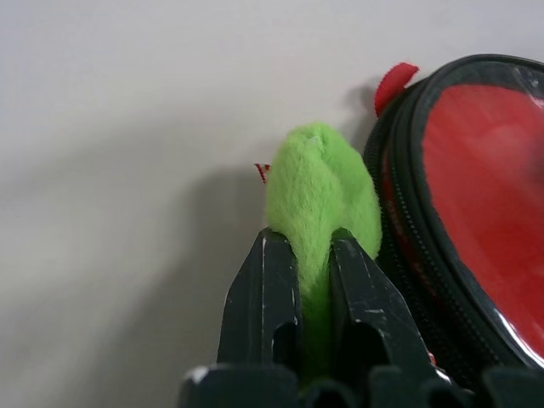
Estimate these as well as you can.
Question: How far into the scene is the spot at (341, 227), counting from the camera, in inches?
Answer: 3 inches or so.

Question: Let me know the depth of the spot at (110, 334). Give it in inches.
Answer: I'd say 4 inches.

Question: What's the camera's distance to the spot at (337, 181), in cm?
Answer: Somewhere near 9 centimetres.

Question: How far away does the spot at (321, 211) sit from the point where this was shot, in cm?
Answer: Close to 8 centimetres.

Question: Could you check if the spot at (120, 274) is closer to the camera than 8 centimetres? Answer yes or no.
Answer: no

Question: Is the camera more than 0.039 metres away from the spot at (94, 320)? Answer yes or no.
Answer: yes

